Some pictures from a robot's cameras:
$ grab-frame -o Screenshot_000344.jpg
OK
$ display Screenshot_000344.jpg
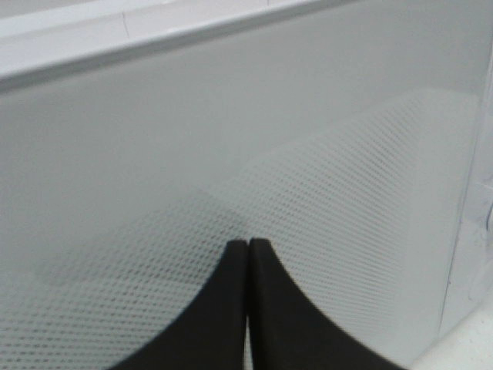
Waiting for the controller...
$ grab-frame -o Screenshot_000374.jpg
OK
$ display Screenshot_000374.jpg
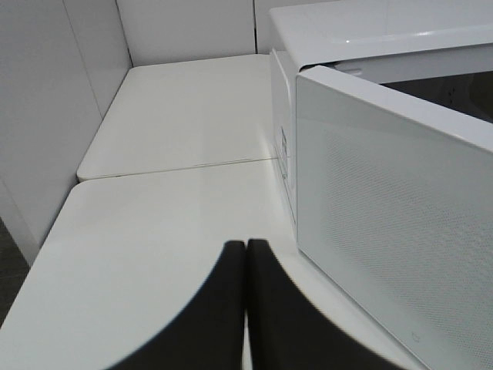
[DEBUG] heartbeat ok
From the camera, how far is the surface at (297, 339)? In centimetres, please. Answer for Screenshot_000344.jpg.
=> 6.8
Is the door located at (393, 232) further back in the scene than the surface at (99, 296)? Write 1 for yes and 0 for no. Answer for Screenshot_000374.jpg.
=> 0
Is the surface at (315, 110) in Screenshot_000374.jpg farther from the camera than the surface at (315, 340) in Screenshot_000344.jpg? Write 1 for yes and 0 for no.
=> 1
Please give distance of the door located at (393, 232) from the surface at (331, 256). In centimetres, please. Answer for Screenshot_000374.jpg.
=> 11.6
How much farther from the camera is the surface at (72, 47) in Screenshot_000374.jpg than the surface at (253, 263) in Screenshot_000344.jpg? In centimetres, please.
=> 63.7
